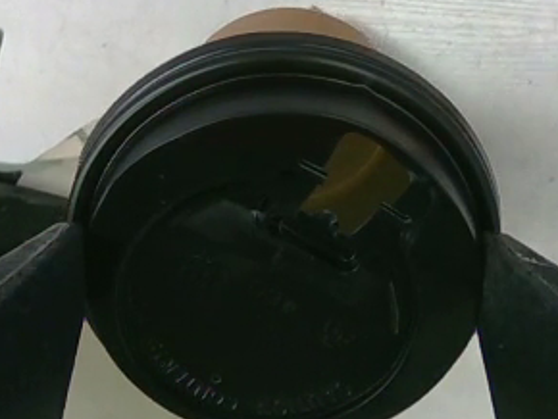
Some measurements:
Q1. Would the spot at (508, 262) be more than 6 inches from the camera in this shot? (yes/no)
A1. no

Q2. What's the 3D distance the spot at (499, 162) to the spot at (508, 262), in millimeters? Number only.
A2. 402

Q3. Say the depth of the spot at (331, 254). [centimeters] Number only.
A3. 14.4

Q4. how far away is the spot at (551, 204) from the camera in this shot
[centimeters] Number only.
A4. 49.4

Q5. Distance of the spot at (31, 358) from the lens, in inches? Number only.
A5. 4.5

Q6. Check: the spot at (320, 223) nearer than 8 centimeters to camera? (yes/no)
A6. no

